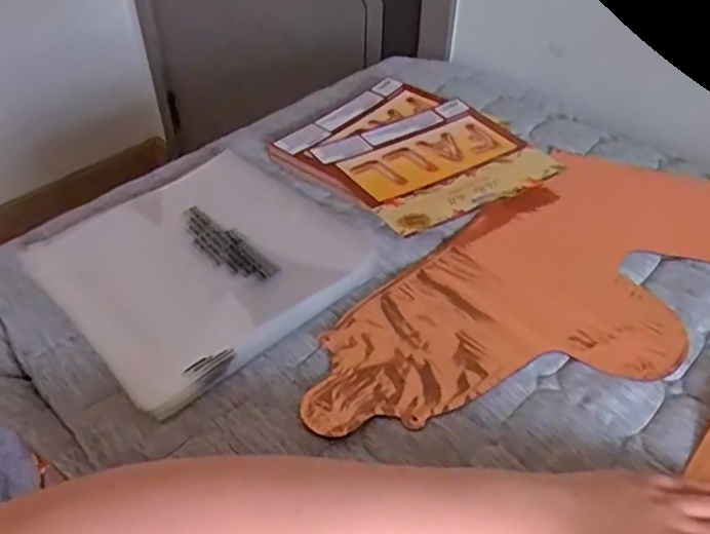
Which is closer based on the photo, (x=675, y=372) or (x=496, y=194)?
(x=675, y=372)

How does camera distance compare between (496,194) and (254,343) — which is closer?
(254,343)

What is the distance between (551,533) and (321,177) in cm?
38.8

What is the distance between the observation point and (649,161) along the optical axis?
0.630m

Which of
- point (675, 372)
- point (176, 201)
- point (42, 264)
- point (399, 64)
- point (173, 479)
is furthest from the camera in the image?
point (399, 64)

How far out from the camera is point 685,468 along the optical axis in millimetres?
382

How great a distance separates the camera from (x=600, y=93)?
1107mm

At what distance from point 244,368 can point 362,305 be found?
101 millimetres

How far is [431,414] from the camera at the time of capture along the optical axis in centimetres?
40.7

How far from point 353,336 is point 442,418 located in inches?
3.50

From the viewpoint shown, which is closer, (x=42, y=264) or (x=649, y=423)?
(x=649, y=423)

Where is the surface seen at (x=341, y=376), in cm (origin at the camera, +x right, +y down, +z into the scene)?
(-1.0, 7.6, 42.7)

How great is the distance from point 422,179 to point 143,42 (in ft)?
5.153

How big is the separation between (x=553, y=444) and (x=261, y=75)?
1435 millimetres

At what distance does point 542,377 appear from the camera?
43.2 centimetres

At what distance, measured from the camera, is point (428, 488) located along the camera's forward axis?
0.320 m

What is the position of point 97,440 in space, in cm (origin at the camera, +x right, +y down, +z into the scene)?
(-16.5, 11.1, 39.4)

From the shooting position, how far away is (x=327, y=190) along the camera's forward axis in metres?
0.590

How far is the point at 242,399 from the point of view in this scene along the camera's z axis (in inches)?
16.44

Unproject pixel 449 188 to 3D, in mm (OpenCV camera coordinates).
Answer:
(87, -72, 560)

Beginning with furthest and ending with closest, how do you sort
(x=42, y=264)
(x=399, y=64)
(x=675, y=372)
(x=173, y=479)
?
(x=399, y=64) → (x=42, y=264) → (x=675, y=372) → (x=173, y=479)

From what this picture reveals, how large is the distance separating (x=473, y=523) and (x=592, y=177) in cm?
52.8

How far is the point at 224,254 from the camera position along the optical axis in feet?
1.656
